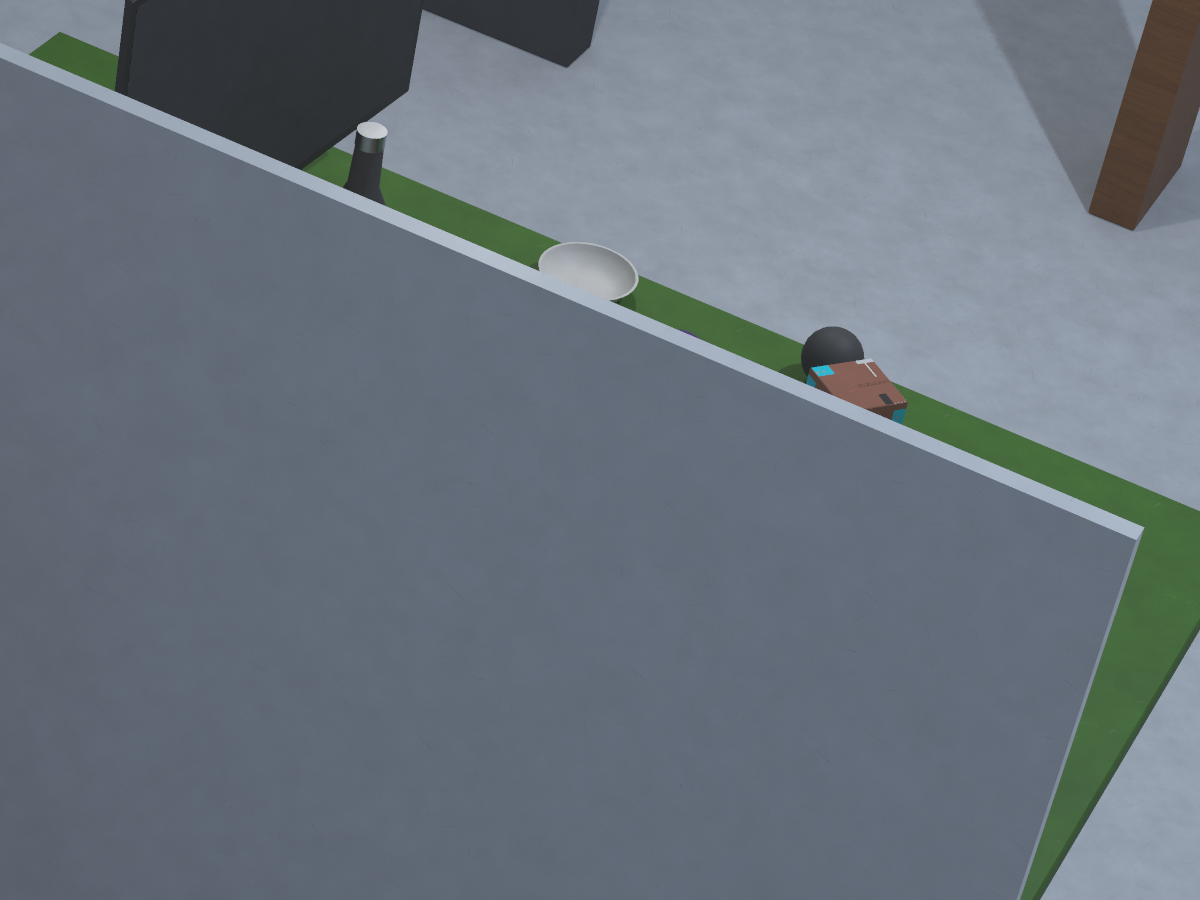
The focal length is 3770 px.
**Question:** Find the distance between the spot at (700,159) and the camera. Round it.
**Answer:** 569 cm, roughly.

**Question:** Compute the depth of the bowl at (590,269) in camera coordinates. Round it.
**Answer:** That's 407 cm.

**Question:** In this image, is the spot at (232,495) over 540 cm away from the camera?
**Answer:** Nope

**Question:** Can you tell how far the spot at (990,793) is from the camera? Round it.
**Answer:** Roughly 313 cm.

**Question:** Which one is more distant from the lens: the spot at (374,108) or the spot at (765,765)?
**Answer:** The spot at (374,108) lies farther out.

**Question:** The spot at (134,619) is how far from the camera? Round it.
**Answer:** Around 347 cm.

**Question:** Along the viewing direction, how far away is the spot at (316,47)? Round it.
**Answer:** It's about 385 cm away.

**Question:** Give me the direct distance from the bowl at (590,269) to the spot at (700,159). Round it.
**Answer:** Around 165 cm.

